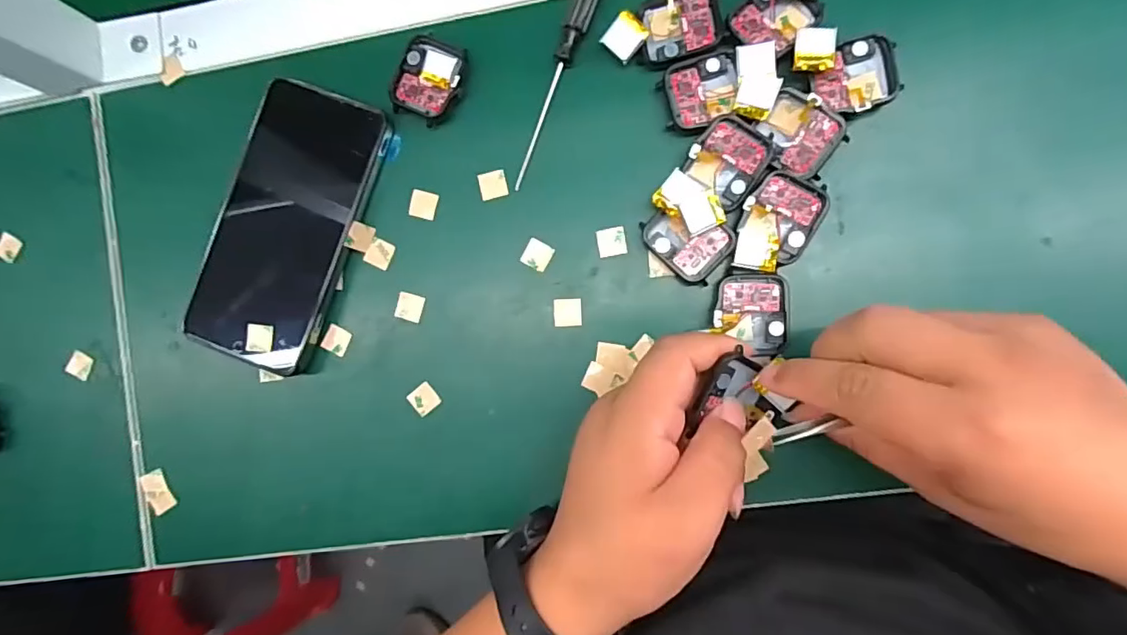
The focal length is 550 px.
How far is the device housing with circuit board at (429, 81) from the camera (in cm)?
31.4
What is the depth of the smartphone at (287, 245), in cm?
32.2
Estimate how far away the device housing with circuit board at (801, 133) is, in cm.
28.6
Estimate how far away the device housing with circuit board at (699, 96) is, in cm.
29.5
